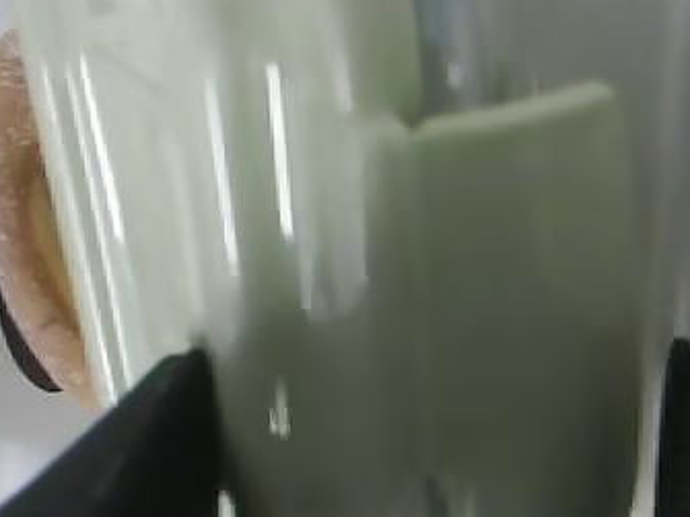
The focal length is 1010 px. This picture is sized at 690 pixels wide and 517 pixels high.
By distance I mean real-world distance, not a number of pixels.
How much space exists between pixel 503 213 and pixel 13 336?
27.0 cm

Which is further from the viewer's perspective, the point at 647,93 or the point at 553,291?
the point at 647,93

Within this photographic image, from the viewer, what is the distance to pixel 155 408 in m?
0.103

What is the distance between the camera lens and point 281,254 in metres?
0.099

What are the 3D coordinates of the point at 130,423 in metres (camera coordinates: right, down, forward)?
(-0.020, 0.016, 0.101)

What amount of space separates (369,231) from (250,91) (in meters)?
0.021

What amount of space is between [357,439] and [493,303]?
1.9 cm

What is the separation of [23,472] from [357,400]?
10.82 inches

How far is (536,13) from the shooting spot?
0.123 meters

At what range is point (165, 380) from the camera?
0.109 metres

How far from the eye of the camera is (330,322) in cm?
9.5

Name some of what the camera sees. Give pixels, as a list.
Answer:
- box [340, 223]

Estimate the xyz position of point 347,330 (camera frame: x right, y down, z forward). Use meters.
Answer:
(0.000, 0.007, 0.093)

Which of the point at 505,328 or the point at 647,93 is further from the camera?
the point at 647,93

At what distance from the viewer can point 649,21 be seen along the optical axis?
0.116 meters

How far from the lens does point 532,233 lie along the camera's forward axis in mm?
88

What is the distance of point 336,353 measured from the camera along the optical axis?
0.312 feet
